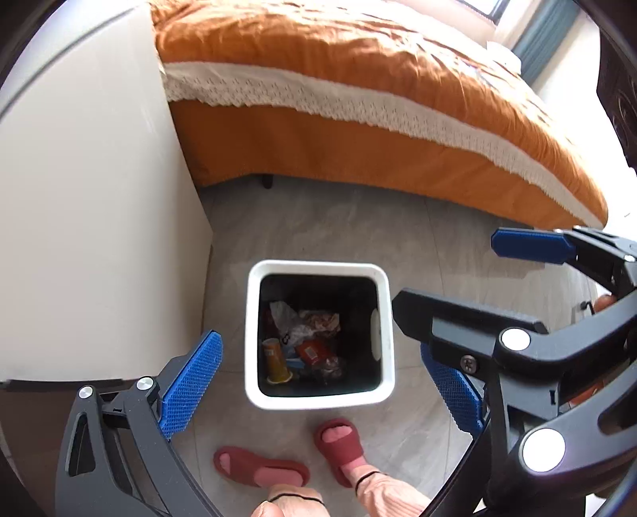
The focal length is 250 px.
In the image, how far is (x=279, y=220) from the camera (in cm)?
70.7

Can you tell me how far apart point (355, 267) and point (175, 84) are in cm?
45.0

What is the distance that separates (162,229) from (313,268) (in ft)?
0.741

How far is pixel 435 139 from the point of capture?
0.453 metres

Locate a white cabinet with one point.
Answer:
(88, 223)

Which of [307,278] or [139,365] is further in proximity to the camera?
[307,278]

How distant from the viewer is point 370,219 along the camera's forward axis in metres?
0.761

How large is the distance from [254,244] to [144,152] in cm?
47.2

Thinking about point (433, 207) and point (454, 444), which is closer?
point (454, 444)

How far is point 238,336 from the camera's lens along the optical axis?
57.5 centimetres

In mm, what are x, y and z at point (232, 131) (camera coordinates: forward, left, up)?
(427, 178, 277)

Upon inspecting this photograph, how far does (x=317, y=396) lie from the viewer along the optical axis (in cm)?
29.9

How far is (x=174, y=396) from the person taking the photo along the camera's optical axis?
64 millimetres

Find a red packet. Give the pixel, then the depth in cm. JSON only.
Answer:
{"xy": [311, 351], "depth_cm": 49.1}

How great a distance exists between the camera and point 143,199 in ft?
0.729

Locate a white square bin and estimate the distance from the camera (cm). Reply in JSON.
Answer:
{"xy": [255, 330], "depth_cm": 31.3}

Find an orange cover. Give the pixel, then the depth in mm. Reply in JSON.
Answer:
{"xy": [358, 100], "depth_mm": 376}

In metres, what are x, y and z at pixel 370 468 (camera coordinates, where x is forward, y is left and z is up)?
(0.413, -0.117, -0.466)

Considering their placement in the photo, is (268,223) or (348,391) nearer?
(348,391)

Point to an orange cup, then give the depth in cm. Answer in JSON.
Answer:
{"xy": [276, 360], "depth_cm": 47.3}

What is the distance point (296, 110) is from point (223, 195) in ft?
1.341

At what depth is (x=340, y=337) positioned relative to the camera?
553 mm
